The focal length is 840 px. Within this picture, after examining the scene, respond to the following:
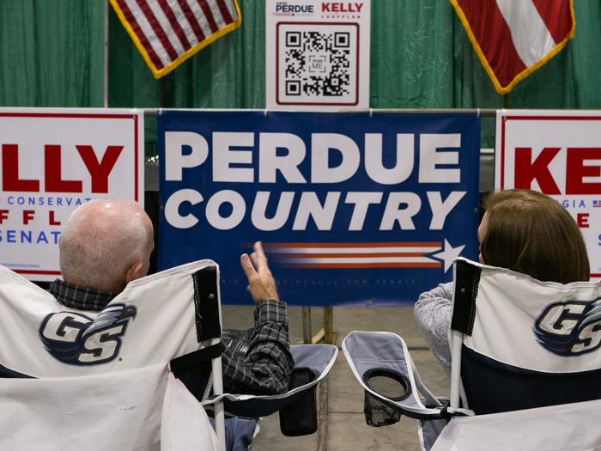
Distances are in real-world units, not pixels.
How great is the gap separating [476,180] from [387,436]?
134cm

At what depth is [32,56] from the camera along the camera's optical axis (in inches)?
309

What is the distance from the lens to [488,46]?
7.21 m

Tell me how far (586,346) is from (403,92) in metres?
5.77

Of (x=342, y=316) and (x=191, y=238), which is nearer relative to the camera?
(x=191, y=238)

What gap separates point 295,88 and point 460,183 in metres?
2.84

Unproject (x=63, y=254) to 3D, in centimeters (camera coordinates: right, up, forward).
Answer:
(-58, -7, 206)

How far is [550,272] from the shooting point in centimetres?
203

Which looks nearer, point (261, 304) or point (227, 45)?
point (261, 304)

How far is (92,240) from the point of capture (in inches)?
80.8

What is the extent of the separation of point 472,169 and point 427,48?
11.3 ft

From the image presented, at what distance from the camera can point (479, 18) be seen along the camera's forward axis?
718 cm

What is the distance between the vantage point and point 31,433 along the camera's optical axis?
1.88 meters

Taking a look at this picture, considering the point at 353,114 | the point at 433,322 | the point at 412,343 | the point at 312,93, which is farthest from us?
the point at 312,93

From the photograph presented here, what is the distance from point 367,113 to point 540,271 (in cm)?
225

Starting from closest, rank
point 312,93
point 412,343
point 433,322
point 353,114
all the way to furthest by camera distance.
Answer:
1. point 433,322
2. point 353,114
3. point 412,343
4. point 312,93

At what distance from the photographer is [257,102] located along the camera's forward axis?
767 cm

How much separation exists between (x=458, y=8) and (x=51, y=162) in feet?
13.7

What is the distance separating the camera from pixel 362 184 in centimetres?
421

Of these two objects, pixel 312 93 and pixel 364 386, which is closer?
pixel 364 386

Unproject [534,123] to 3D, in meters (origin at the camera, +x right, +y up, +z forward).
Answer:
(1.21, 0.53, 4.28)

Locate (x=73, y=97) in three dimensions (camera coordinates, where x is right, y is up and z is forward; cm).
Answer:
(-211, 119, 781)

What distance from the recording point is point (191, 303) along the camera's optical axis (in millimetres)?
1937
